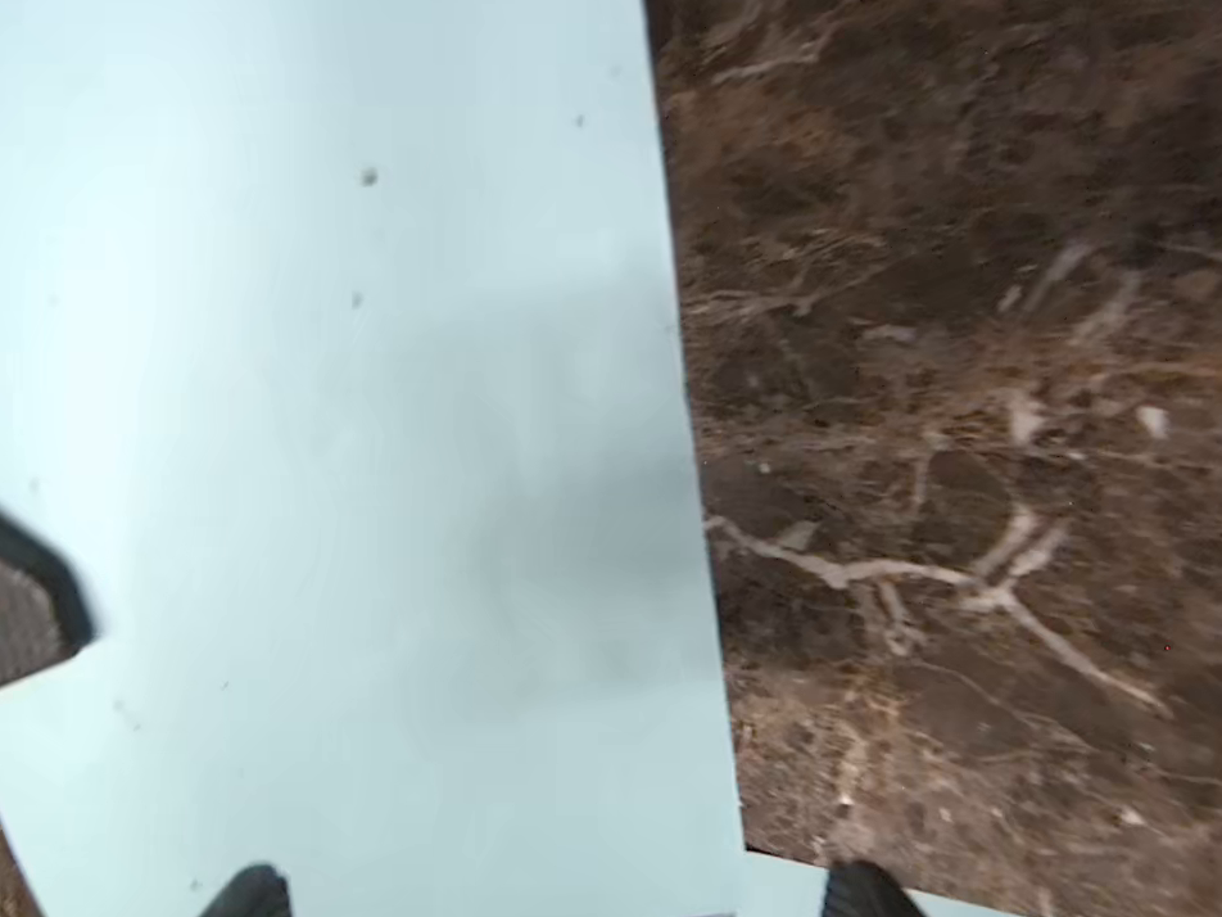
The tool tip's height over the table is 195mm.
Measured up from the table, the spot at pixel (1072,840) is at 0mm.
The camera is 280mm above the table.
